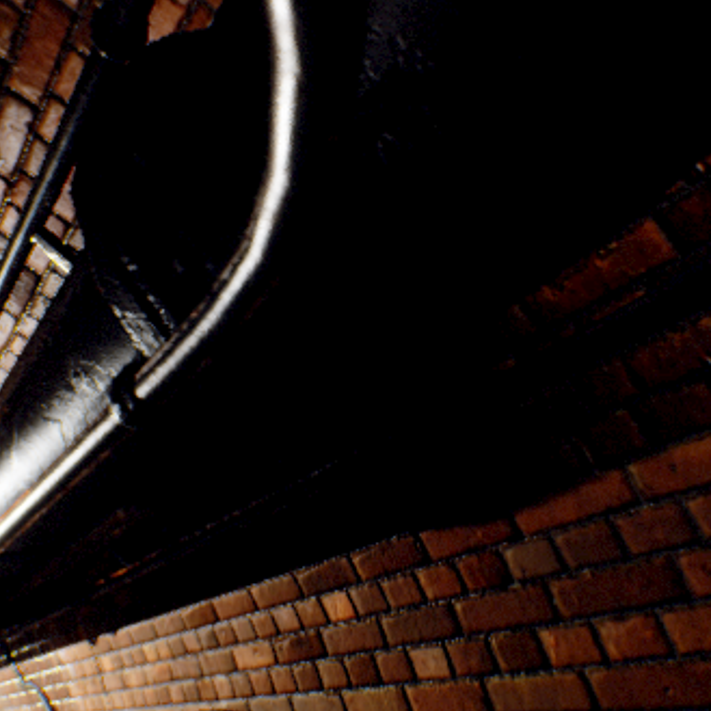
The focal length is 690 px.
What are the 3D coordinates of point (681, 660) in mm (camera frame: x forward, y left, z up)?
(1324, -614, -563)

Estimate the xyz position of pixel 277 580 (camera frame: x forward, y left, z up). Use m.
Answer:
(2.34, 0.25, -0.72)

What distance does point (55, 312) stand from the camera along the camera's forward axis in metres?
1.13

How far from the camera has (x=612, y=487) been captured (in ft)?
4.43

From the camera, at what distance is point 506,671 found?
166 cm

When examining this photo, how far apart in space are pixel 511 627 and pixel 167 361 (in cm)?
129

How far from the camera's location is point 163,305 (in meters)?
0.72

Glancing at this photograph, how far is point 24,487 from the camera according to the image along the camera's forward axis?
142 cm

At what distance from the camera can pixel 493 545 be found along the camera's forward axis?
5.30 ft

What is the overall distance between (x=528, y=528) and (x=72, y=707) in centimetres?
385

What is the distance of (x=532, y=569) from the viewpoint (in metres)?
1.55

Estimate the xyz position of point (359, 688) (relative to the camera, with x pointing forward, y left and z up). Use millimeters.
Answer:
(2118, -19, -962)

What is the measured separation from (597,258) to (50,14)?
1213 millimetres

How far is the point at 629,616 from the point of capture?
1.39 m

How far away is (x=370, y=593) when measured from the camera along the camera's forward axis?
200 centimetres

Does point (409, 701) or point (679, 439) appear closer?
point (679, 439)

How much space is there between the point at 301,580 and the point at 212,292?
1.85 m

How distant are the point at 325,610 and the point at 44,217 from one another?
4.84 ft

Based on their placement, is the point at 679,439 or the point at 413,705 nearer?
the point at 679,439

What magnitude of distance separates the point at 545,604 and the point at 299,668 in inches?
43.8
